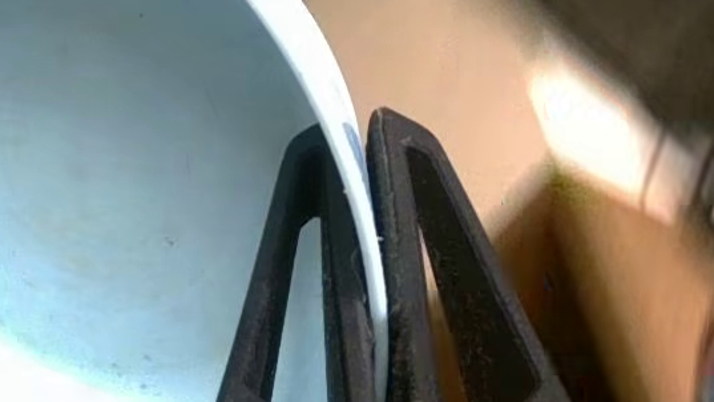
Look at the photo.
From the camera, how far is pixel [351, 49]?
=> 866mm
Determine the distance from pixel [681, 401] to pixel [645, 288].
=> 68mm
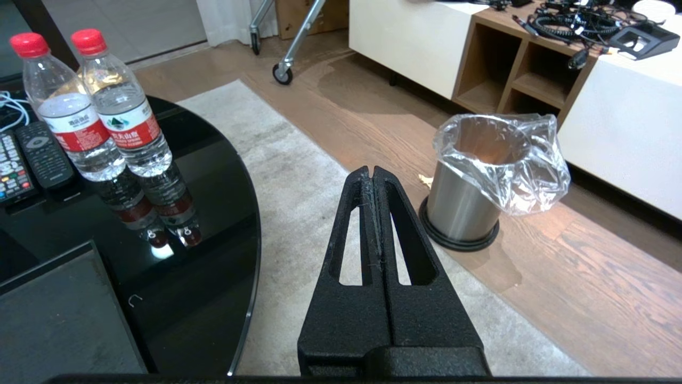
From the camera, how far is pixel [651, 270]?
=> 913mm
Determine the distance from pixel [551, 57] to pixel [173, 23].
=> 1938mm
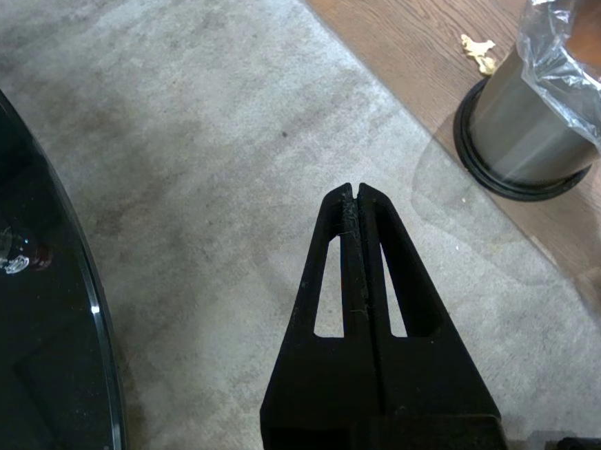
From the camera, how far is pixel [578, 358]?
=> 659mm
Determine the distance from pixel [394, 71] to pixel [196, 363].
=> 594mm
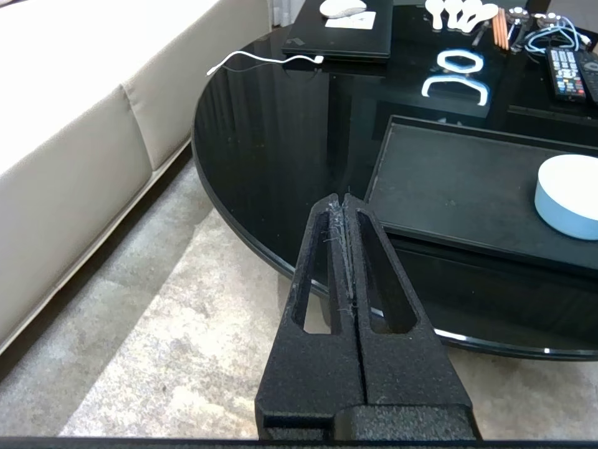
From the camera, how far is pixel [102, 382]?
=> 832mm
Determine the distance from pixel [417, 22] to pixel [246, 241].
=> 804mm
